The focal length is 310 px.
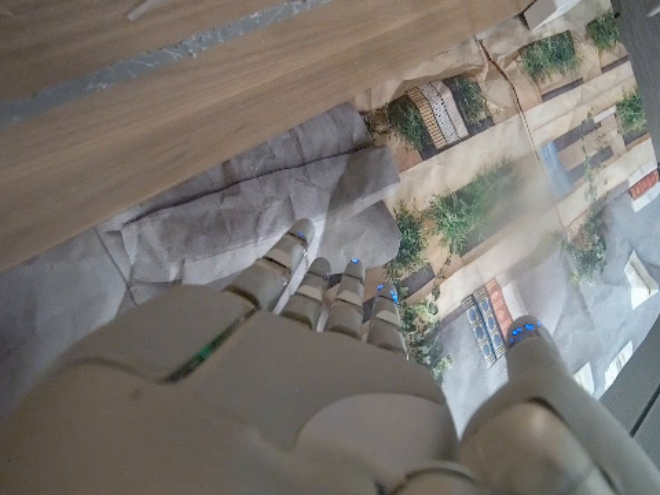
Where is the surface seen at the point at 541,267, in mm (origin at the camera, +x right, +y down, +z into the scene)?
(462, 40, 612)

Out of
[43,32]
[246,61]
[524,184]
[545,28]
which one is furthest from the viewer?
[545,28]

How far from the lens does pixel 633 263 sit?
70.5 centimetres

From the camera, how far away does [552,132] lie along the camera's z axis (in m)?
0.655

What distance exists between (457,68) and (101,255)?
0.696m

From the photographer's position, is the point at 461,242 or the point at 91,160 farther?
the point at 461,242

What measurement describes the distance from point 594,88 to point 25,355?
1.207 m

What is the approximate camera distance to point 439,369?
0.544 m

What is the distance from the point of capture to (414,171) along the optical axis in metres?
0.556

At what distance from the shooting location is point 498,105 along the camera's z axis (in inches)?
24.59

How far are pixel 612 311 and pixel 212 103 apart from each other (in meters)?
0.902

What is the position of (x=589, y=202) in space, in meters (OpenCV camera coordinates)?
(0.638, -0.102, 0.677)

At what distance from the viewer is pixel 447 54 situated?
624 millimetres

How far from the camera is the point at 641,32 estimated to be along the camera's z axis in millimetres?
1341

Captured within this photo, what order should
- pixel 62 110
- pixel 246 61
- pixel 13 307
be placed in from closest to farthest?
pixel 62 110 → pixel 246 61 → pixel 13 307

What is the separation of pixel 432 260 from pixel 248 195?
1.105 ft

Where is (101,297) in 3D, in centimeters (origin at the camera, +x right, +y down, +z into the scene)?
(-30.4, 6.4, 45.6)

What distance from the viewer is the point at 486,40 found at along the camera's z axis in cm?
65.8

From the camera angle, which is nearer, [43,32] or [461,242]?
[43,32]

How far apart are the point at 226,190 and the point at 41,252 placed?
22.8cm

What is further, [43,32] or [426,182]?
[426,182]

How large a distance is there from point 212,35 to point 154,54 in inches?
1.65

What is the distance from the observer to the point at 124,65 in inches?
9.04
